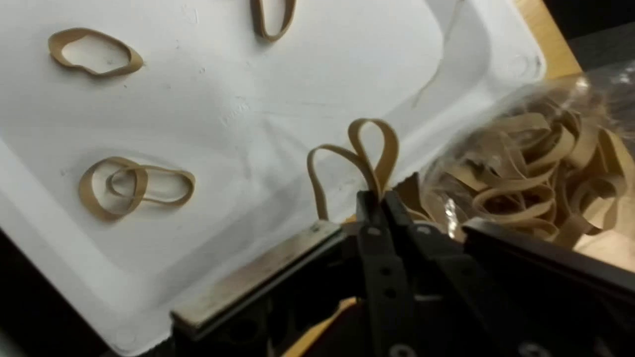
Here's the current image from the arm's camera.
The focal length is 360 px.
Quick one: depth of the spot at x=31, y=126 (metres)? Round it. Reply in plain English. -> Seen from the camera, the spot at x=31, y=126 lies at a depth of 0.24 m.
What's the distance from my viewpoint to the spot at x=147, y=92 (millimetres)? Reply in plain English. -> The distance between the lens and the spot at x=147, y=92 is 234 mm.
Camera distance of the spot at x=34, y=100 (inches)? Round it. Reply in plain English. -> Seen from the camera, the spot at x=34, y=100 lies at a depth of 9 in.
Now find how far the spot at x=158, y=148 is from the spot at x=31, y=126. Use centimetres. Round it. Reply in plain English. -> Between the spot at x=31, y=126 and the spot at x=158, y=148, the distance is 8 cm.
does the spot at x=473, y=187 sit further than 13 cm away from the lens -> yes
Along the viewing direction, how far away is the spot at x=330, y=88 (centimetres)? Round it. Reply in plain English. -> The distance between the lens and the spot at x=330, y=88 is 23 cm.
